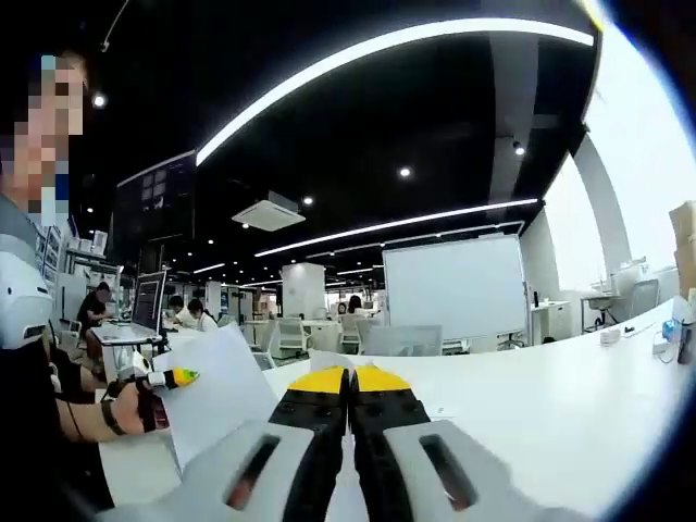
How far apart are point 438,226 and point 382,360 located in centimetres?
451.3

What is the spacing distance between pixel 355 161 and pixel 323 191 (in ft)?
2.864

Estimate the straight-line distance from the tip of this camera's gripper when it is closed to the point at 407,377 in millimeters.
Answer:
695

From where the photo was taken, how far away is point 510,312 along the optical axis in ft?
3.611

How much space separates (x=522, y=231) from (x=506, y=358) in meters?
5.764

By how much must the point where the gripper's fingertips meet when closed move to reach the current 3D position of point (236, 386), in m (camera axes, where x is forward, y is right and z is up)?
(0.177, -0.196, -0.146)

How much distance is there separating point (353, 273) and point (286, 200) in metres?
2.299

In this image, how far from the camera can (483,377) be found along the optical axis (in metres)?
0.565

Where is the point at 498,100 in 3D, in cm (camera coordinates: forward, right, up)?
(160.8, 164.3, 179.7)

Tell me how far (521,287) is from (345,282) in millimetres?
4026

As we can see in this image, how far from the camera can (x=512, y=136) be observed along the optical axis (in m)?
2.062

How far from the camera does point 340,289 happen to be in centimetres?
494.6

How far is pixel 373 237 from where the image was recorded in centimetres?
511.8

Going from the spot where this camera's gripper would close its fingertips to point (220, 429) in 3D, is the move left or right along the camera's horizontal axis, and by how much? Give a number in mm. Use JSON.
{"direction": "left", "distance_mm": 208}

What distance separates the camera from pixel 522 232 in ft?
15.556

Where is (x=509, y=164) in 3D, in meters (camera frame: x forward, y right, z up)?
(2.625, 2.463, 1.528)

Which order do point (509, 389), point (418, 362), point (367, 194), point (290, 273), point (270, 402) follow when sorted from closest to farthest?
1. point (270, 402)
2. point (509, 389)
3. point (418, 362)
4. point (367, 194)
5. point (290, 273)

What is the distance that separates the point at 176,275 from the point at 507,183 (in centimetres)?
800.5

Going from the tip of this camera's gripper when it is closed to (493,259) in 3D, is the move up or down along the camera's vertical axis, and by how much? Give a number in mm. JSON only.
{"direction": "up", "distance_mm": 85}

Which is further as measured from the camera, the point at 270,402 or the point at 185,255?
the point at 185,255

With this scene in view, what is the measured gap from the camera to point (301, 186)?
341.8 cm

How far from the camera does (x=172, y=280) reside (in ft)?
16.391

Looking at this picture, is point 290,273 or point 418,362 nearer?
point 418,362

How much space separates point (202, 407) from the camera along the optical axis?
25.8cm

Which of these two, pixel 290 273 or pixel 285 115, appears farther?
pixel 290 273

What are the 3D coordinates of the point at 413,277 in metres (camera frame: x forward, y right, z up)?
(1.352, 0.395, -0.083)

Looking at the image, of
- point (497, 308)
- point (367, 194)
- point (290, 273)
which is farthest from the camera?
point (290, 273)
